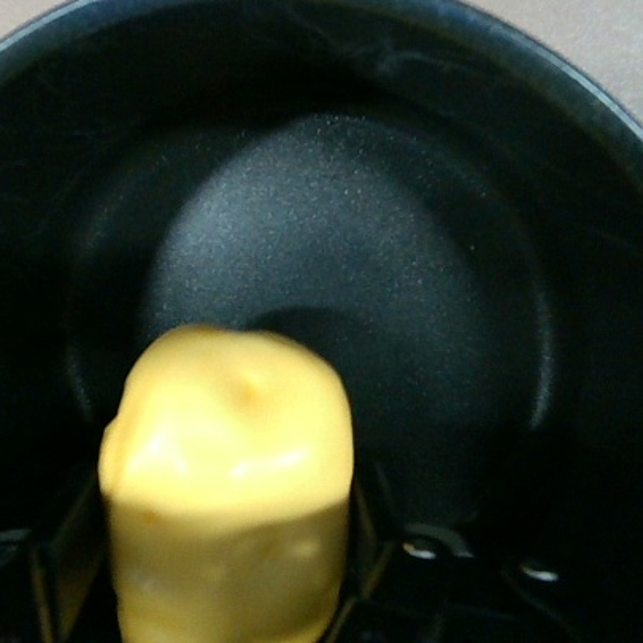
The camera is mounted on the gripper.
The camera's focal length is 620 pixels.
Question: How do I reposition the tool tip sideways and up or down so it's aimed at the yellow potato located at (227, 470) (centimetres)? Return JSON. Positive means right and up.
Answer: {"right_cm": 0.2, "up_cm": 2.1}

